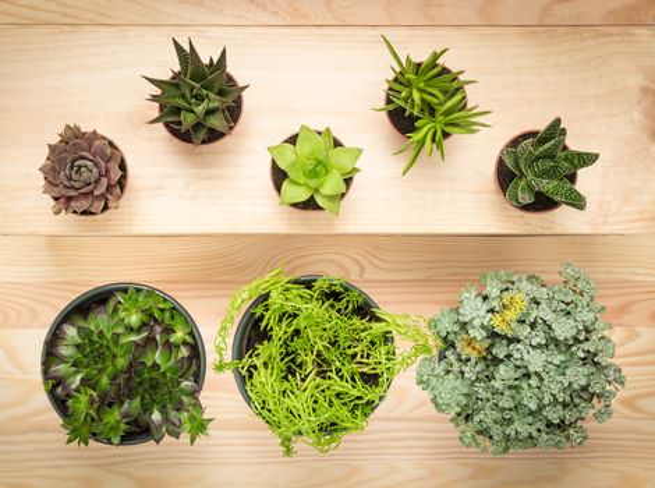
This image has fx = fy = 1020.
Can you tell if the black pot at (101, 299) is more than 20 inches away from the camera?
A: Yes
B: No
A
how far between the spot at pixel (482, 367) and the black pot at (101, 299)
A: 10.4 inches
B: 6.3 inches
A
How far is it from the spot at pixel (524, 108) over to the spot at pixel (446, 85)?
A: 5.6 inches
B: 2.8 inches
B
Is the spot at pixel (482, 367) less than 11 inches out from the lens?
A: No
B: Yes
A
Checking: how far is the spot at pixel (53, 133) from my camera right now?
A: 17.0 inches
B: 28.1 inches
B
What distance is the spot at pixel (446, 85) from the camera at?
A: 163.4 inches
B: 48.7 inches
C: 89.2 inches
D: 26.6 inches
D
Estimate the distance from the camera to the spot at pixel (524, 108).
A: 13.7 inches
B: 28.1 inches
B
